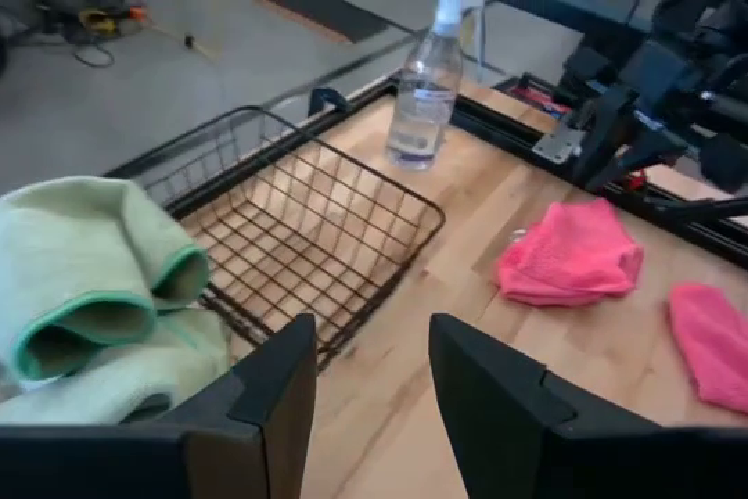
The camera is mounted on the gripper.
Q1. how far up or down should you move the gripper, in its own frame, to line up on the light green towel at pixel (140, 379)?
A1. 0.095 metres down.

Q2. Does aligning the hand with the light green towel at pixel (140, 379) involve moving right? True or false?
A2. false

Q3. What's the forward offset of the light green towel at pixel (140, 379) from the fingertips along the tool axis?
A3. Roughly 0.114 metres.

